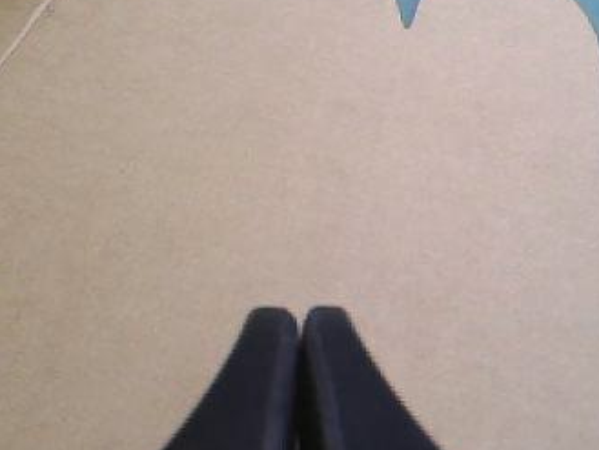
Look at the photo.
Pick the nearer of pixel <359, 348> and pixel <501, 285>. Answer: Pixel <359, 348>.
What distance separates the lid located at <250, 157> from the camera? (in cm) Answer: 38.6 cm.
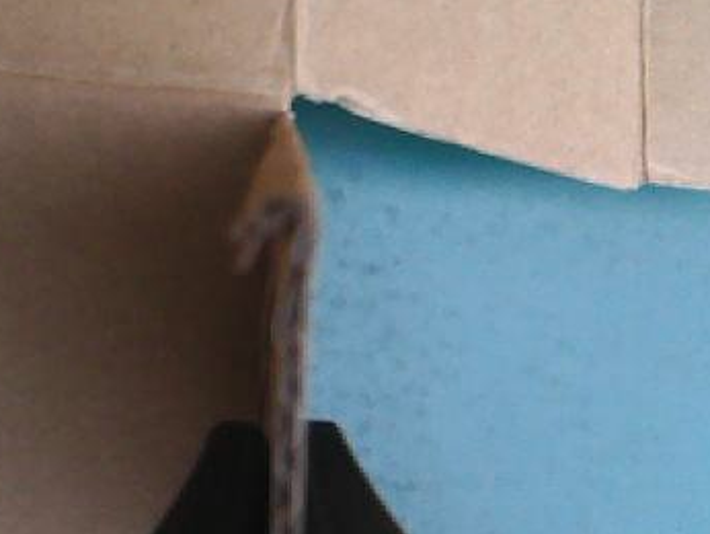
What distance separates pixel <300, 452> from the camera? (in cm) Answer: 11.0 cm.
